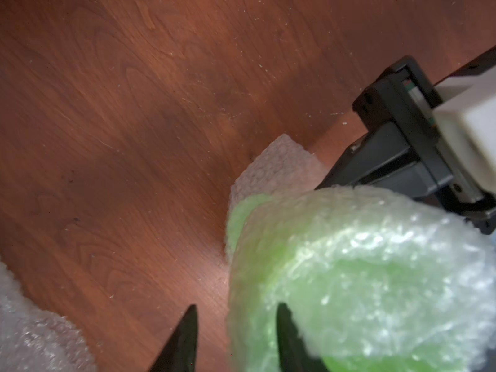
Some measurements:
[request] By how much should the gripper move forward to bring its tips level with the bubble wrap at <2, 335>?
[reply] 4.7 centimeters.
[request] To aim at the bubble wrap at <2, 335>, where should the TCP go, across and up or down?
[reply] 20.9 centimeters left and 10.1 centimeters down.
